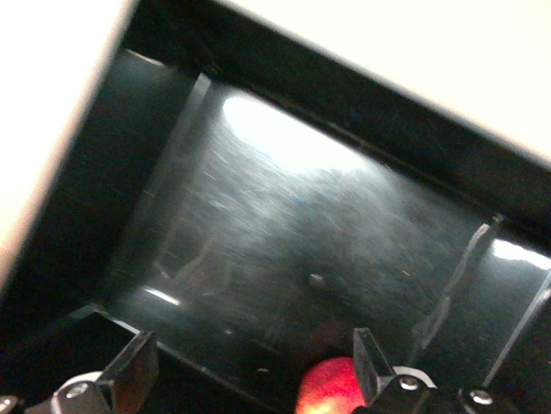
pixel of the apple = (331,388)
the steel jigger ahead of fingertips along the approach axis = Can't see any steel jigger.
